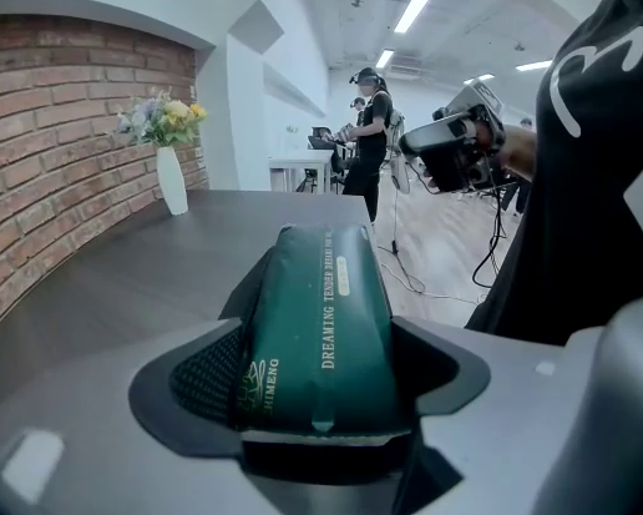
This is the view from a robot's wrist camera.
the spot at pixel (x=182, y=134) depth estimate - 38 cm.
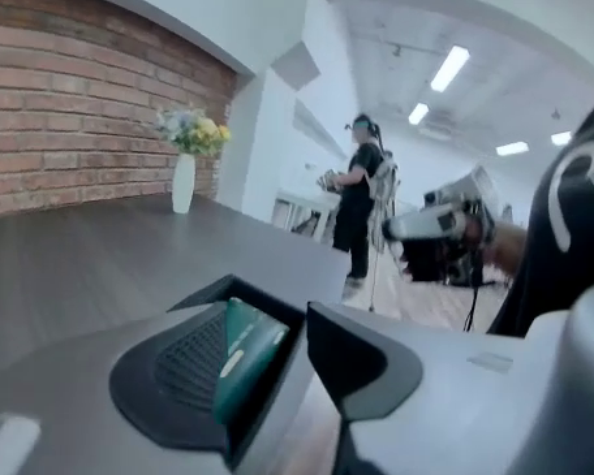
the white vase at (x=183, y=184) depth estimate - 57 cm.
